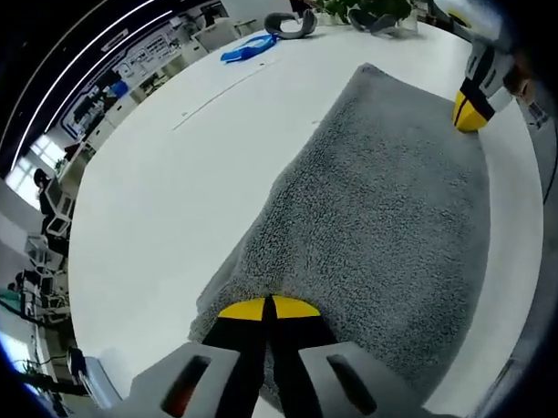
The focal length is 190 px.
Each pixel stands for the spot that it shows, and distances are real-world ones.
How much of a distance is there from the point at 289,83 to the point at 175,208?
247 millimetres

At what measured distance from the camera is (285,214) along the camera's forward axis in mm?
128

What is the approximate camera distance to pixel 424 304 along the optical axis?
76 millimetres

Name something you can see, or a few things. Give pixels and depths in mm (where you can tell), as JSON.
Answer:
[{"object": "green plant", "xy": [366, 2]}, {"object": "white table", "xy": [183, 161], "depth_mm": 230}, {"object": "blue packet", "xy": [247, 48], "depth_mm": 383}, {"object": "towel", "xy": [384, 197], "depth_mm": 115}]

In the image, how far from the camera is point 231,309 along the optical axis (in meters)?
0.087

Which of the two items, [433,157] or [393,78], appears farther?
[393,78]

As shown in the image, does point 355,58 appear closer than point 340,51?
Yes

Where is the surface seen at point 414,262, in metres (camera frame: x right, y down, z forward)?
(0.080, 0.032, 0.091)

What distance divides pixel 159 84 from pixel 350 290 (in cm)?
597.6

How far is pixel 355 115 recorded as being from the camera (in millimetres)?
161

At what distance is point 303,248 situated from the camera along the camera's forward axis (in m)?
0.115

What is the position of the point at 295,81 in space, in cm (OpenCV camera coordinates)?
(2.7, -20.2, 25.8)

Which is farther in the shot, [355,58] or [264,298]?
[355,58]

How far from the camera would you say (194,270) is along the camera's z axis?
0.494 feet

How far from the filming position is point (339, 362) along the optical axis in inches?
2.02

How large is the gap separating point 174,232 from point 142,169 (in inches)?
7.05

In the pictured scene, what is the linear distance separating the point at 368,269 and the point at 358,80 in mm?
239

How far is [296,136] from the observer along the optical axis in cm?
19.1
